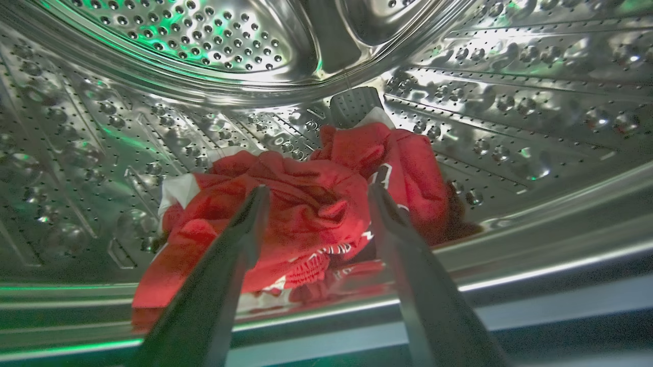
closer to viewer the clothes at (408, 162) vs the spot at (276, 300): The spot at (276, 300)
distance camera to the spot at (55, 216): 0.179 m
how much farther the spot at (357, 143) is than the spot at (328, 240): 0.061 m
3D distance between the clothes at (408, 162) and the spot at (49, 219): 0.280 m
